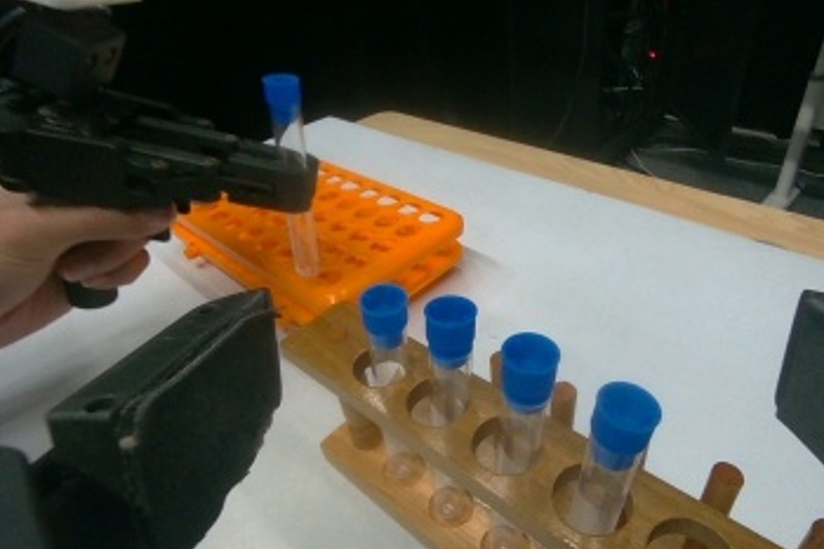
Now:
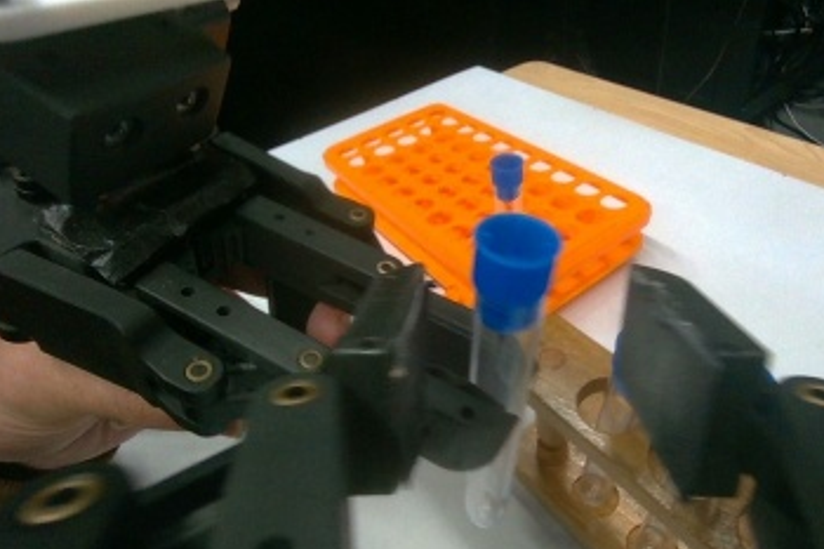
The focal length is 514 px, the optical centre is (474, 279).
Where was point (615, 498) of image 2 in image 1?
[422, 469]
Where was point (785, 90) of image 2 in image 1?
[630, 138]
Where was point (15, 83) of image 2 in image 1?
out of view
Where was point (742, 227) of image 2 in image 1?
[552, 235]
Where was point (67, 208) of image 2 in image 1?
out of view
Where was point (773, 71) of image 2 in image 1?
[617, 122]
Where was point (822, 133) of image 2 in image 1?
[660, 171]
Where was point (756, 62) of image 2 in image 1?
[600, 114]
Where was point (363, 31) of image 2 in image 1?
[225, 92]
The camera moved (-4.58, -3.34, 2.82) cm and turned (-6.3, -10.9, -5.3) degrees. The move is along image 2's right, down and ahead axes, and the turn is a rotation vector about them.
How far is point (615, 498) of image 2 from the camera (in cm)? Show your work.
Match in image 1: (422, 469)
Lens distortion: small
With the camera's turn undone = (422, 469) rotated by (6.3, 10.9, 5.3) degrees = (506, 405)
Shift in x = 506 - 615 = -109 px
Pixels from centre = 506 - 474 = 32 px
Depth = (focal length * move right - pixels from centre * move ahead) / shift = (514 * (-4.58) - 32 * 2.82) / (-109) = (-2354.12 - 90.24) / (-109) = -2444.36 / (-109) = 22.4 cm
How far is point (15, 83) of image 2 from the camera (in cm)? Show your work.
Match in image 1: out of view, so can't triangulate
Estimated depth ~ 9.7 cm
